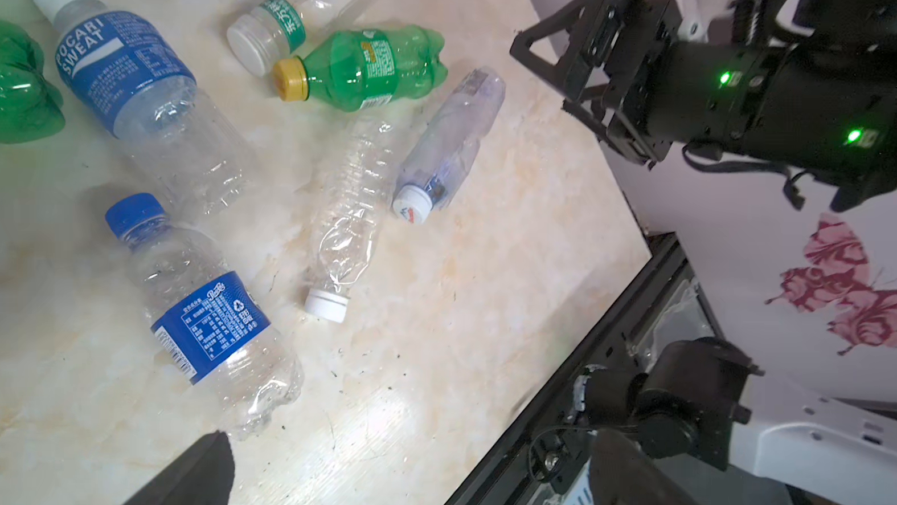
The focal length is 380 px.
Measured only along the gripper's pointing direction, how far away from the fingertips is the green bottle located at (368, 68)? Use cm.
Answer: 27.8 cm
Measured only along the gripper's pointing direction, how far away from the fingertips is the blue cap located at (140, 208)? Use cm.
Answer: 16.1 cm
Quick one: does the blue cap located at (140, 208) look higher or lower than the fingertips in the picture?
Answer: higher
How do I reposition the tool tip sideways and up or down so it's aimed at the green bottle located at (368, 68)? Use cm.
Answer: 2.7 cm to the left, 6.4 cm up
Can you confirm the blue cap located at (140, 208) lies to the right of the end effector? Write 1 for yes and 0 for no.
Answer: 0
